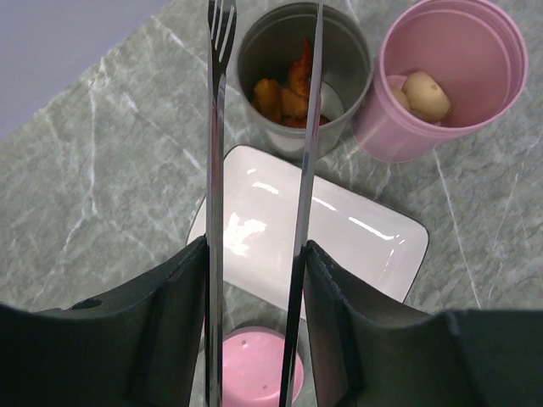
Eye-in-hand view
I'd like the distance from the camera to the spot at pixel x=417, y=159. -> 15.6 in
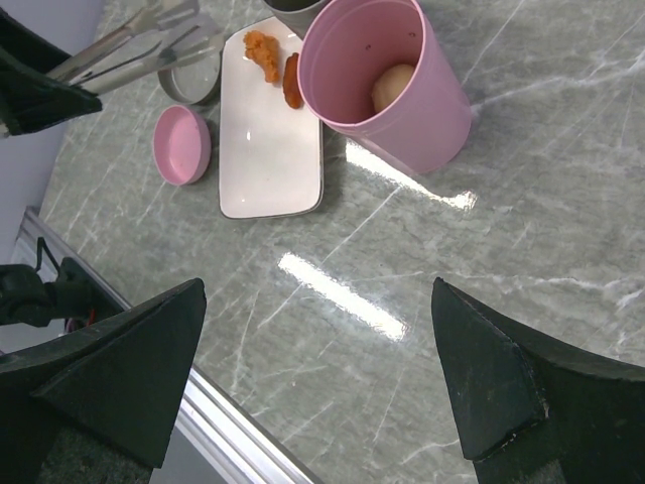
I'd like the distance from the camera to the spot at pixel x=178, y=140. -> 23.3 in
